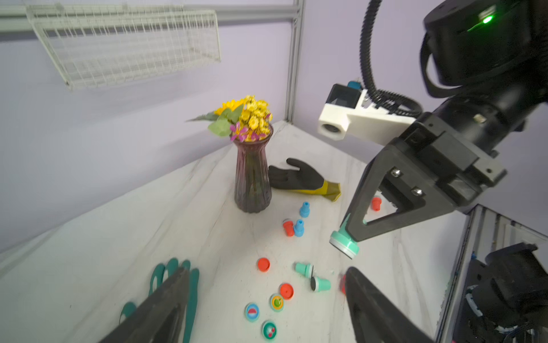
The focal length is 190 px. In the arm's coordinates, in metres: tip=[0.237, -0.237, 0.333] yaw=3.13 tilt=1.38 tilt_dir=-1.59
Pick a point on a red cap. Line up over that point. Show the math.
Red cap: at (263, 263)
Where the gripper would land: below the picture
Error right in the picture: about -0.005 m
Error up in the picture: about 0.168 m
Picture right, in the arm's axes = (cos(yaw), sin(yaw)) = (cos(3.13), sin(3.13)) = (-1.000, 0.012)
Picture up, in the arm's axes = (-sin(yaw), cos(yaw)) = (-0.012, -1.000)
Move = error right * picture right + error up * picture up = -0.005 * (-1.000, 0.012) + 0.168 * (-0.012, -1.000) = (0.003, -0.168) m
Target = tip + move = (0.237, -0.237) + (0.003, -0.168) = (0.240, -0.405) m
Length of the move = sqrt(0.003^2 + (-0.168)^2) = 0.168 m
Already lined up (within 0.02 m)? 0.168 >= 0.02, so no
